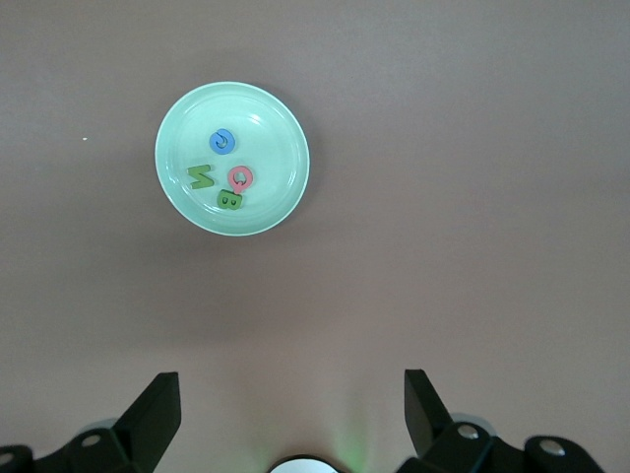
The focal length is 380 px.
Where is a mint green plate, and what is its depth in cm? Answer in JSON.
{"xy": [270, 138], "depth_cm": 50.4}
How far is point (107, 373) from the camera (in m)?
0.623
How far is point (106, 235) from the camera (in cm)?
54.5
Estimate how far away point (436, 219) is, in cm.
55.3
